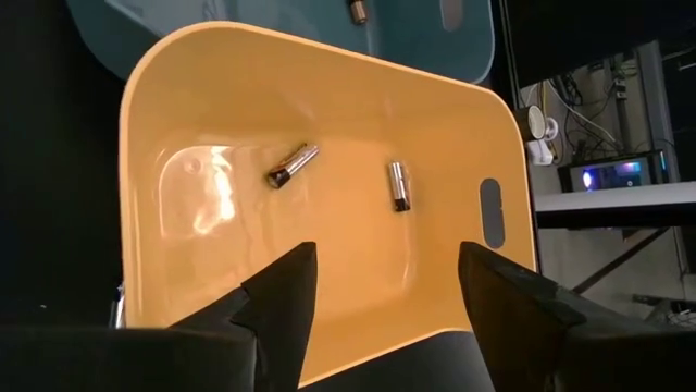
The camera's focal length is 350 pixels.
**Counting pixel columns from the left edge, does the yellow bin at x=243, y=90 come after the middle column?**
no

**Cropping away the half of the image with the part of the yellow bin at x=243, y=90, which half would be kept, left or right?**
right

